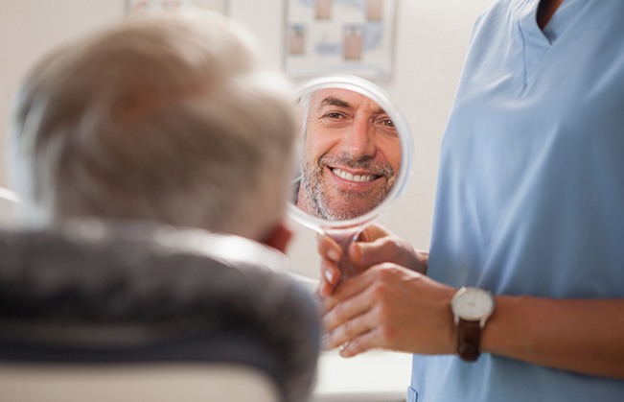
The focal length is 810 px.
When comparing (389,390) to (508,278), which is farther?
(389,390)

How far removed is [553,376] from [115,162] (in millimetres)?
719

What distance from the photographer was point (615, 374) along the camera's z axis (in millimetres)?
988

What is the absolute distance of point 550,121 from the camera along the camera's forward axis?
1008 mm

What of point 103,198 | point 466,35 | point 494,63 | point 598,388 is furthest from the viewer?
point 466,35

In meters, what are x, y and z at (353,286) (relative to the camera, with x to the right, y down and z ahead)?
(0.06, 0.12, 1.09)

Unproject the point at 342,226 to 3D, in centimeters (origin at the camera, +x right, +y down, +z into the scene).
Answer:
(4, 4, 116)

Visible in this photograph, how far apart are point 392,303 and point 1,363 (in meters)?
0.65

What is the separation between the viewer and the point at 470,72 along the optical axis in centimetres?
123

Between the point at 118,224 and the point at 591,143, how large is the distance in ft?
2.09

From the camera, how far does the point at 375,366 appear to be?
93.6 inches

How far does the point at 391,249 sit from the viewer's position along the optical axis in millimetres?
1221

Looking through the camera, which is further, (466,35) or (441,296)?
(466,35)

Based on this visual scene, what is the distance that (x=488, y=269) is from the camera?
44.1 inches

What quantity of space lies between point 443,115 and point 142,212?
2233 millimetres

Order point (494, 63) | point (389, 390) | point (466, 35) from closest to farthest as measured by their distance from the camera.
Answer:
point (494, 63) → point (389, 390) → point (466, 35)

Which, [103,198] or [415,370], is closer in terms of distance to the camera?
[103,198]

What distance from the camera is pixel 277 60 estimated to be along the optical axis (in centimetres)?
270

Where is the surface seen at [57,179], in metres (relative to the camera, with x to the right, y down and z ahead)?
(-0.18, -0.01, 0.57)

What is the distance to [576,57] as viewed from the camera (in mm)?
1034

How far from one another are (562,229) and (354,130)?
0.35 m

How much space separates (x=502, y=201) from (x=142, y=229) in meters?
0.71

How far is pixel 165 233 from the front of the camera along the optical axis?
0.48 metres
